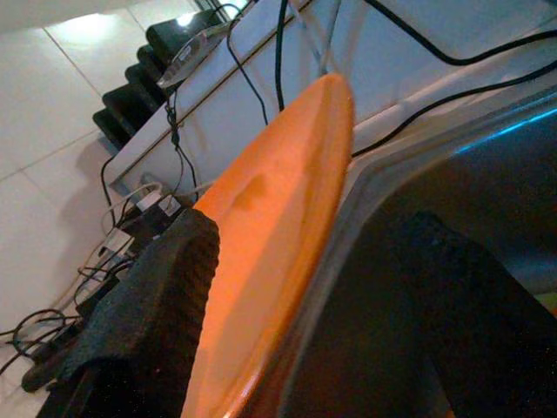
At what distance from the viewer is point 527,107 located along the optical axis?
0.30 meters

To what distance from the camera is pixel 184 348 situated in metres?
0.07

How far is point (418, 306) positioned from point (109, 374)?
65 millimetres

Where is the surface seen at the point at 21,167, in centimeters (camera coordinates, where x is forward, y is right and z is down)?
(73.5, -54.9, -8.2)

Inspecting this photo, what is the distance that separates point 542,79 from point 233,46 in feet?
1.14

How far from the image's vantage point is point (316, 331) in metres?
0.26

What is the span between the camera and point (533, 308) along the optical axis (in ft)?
0.20

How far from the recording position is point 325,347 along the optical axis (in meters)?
0.26

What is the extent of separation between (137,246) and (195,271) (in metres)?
0.67

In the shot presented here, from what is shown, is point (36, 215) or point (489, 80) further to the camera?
point (36, 215)

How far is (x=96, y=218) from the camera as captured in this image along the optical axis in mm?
800

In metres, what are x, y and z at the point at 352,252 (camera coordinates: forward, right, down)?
(0.313, 0.065, 0.042)

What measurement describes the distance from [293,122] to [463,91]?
251 millimetres

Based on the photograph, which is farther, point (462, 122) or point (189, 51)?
point (189, 51)

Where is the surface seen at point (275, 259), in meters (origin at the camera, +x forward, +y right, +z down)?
(0.176, -0.002, 0.027)

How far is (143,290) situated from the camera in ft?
0.22

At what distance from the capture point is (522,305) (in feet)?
0.21

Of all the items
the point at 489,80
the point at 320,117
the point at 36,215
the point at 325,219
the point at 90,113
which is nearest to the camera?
the point at 325,219

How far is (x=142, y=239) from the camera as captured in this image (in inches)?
27.12

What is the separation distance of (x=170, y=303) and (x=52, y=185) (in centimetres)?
85.0

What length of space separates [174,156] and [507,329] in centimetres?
67.8

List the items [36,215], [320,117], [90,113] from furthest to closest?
[90,113], [36,215], [320,117]
